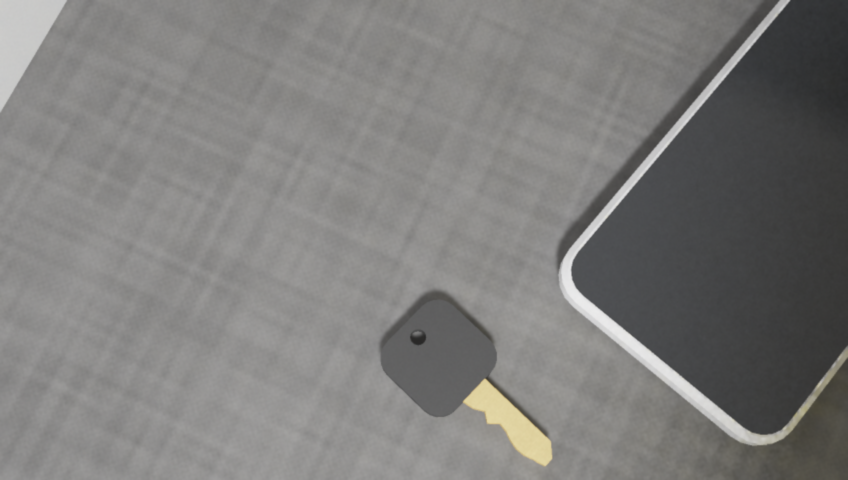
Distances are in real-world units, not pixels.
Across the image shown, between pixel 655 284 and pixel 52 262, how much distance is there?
151 millimetres

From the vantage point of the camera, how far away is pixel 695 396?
265 millimetres

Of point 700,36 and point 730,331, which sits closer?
point 730,331

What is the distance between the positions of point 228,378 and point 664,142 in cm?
12.5

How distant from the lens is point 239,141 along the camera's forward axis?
28.5 cm

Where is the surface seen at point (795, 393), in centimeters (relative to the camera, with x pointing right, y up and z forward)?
(9.0, -3.7, 26.4)

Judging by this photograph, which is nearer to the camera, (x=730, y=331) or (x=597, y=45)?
(x=730, y=331)

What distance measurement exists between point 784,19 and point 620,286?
86 mm

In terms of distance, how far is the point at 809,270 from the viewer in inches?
10.69

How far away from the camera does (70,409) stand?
0.879 feet

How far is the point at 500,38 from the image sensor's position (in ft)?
0.964

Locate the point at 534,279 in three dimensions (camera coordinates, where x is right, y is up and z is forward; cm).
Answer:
(2.8, -1.0, 27.8)

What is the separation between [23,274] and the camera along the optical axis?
0.276 m

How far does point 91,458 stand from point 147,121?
0.087 metres

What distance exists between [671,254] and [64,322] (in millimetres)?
152

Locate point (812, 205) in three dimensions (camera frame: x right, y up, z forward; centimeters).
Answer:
(9.8, 0.9, 27.6)

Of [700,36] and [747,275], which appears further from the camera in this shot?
[700,36]

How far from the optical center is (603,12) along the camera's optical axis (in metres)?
0.296

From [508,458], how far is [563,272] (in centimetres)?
4.8

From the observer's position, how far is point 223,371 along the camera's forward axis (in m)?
0.271

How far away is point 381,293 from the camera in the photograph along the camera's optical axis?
27.6 centimetres
